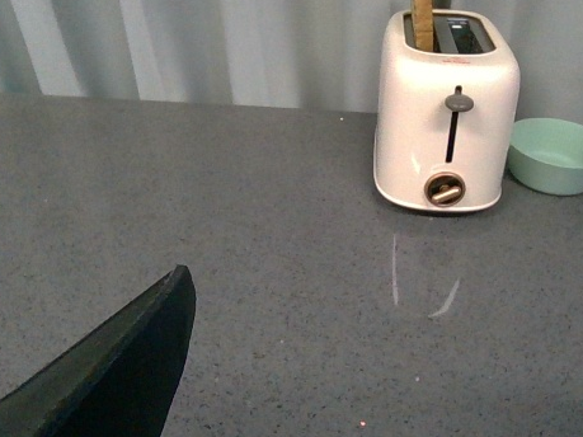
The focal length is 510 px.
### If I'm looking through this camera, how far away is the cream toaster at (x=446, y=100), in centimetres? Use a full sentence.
In this image, the depth of the cream toaster at (x=446, y=100) is roughly 43.5 cm.

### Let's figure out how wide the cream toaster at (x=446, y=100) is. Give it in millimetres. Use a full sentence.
Measured across, the cream toaster at (x=446, y=100) comes to 126 mm.

